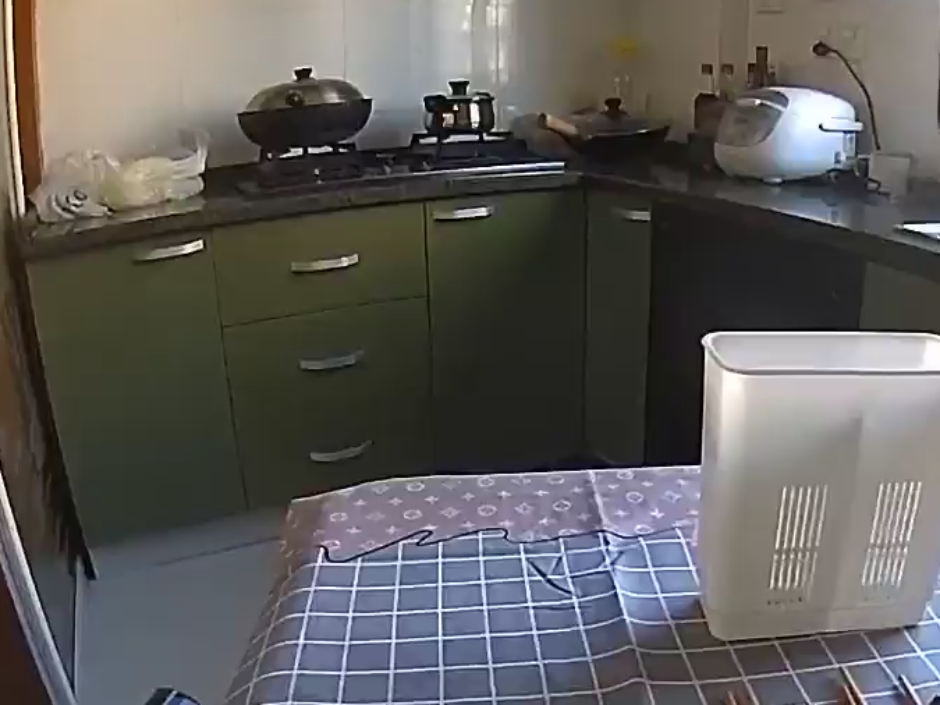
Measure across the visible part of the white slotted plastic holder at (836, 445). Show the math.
Real size: about 16.2 cm
Opposite edges: (835, 630), (846, 333)
Size in pixels = sqrt((846 - 835)^2 + (630 - 333)^2) = 297 px
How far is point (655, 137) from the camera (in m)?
2.116
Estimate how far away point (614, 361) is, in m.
2.006
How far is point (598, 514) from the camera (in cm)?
58.9
